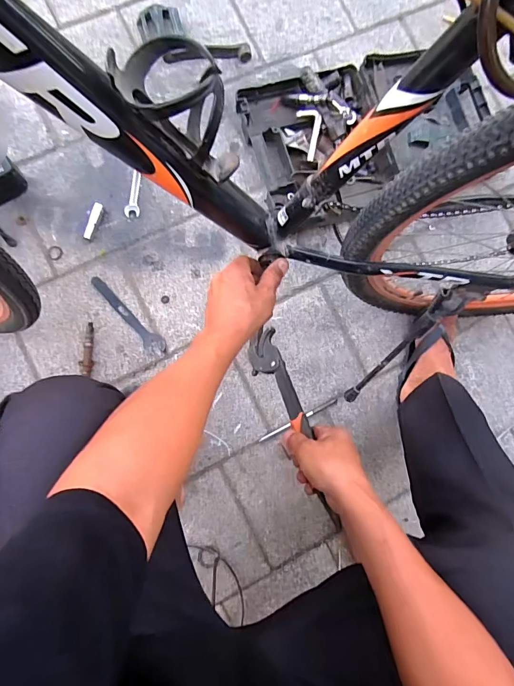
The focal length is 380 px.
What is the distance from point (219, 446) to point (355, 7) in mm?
1071

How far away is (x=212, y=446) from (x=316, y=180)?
0.576 m

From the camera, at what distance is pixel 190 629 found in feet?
1.070

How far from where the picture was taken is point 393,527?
407 millimetres

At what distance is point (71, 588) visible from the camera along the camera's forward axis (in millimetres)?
198

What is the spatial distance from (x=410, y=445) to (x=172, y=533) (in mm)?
446

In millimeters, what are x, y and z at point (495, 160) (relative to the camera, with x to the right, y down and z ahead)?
(228, -174, 363)

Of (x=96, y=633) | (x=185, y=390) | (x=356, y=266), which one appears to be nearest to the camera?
(x=96, y=633)

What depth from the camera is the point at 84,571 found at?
0.207 meters

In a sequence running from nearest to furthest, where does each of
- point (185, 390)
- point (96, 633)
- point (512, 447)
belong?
1. point (96, 633)
2. point (185, 390)
3. point (512, 447)

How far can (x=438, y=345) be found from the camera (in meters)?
0.783

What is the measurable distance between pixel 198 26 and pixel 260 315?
0.784m

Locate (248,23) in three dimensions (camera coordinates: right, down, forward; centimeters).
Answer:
(-1.9, -73.3, 87.2)

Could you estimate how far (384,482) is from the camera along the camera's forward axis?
0.827 m

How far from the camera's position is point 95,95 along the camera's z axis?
29.5cm

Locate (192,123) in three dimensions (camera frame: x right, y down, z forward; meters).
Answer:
(-0.061, -0.208, 0.361)

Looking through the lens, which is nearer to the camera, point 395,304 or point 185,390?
point 185,390

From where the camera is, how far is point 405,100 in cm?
31.1

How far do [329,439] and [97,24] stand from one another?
3.274 ft

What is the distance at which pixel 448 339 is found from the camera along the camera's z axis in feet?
2.702

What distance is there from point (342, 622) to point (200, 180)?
0.529m

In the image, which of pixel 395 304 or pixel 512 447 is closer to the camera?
pixel 395 304

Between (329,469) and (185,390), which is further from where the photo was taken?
(329,469)
